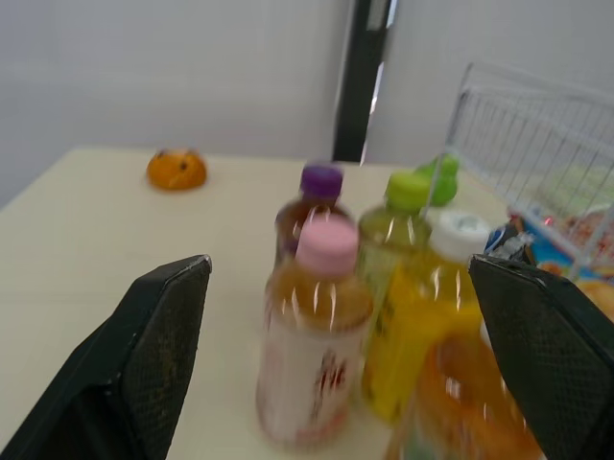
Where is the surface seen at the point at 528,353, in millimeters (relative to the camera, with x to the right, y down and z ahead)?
(45, 25, 77)

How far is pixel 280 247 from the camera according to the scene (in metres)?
0.279

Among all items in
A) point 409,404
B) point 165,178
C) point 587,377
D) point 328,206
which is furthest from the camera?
point 165,178

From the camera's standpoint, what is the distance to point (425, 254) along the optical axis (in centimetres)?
22.3

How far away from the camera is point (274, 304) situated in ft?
0.685

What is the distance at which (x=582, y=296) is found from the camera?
70 millimetres

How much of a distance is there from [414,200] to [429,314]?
0.271 feet

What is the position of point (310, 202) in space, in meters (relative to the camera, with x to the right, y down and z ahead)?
(0.001, -0.021, 0.264)

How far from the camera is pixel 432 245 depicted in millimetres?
217

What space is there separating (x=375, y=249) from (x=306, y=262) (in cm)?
8.9

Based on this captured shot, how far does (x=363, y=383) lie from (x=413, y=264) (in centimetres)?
11.2

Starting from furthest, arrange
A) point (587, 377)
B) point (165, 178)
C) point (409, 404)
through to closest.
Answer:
point (165, 178)
point (409, 404)
point (587, 377)

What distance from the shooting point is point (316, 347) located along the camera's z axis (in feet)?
0.680

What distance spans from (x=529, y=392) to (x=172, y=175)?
52.9cm

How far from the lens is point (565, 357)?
6.7 centimetres

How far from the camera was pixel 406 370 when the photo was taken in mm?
242

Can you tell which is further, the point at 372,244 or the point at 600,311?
the point at 372,244

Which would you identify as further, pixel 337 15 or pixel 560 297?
pixel 337 15

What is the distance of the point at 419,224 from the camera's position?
0.268 m

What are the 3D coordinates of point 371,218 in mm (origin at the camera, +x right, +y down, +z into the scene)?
(47, -10, 282)

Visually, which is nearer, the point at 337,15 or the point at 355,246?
the point at 355,246

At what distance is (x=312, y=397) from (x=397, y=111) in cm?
67.9

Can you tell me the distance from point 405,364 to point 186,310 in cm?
19.3
